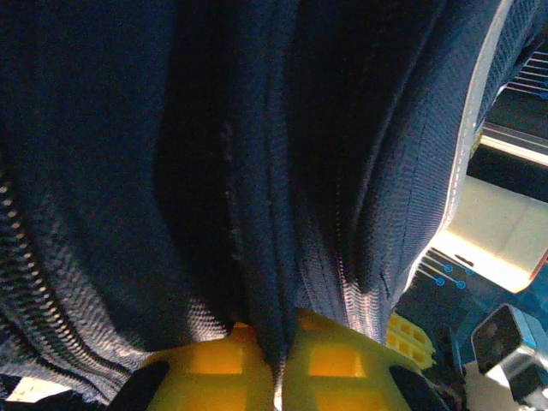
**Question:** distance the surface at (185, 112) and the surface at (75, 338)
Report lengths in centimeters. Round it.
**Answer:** 5

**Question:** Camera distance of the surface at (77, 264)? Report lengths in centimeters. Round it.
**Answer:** 6

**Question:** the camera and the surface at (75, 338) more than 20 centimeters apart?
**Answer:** No.

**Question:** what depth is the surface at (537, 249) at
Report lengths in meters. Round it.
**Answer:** 0.48

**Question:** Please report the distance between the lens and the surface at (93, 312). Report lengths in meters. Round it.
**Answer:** 0.07

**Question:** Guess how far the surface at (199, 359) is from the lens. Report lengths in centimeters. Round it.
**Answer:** 7

